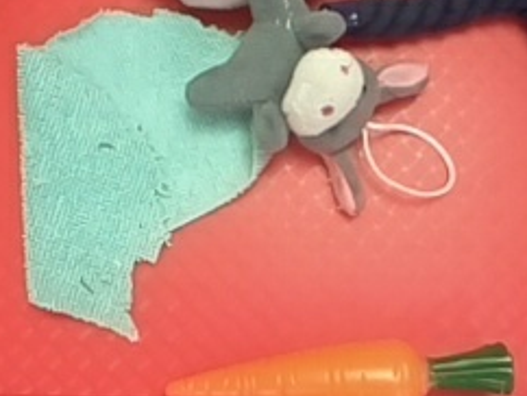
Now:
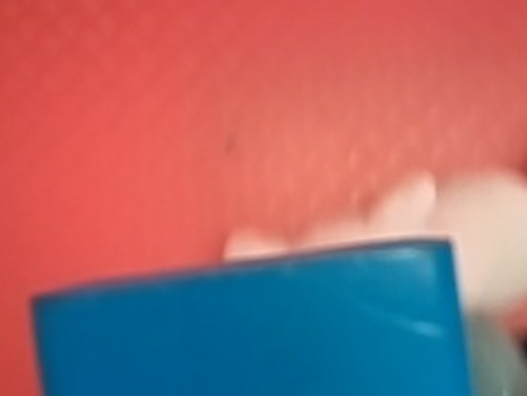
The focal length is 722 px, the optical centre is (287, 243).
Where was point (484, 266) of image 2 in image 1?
out of view
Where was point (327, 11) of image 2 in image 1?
out of view
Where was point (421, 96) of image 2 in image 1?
out of view
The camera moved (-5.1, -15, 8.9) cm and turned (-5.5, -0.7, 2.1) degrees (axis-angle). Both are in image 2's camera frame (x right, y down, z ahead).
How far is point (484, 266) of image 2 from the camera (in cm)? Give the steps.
In image 1: out of view, so can't triangulate
Depth ≈ 17.7 cm
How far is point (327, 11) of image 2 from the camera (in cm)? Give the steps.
In image 1: out of view, so can't triangulate
Depth ≈ 20.3 cm
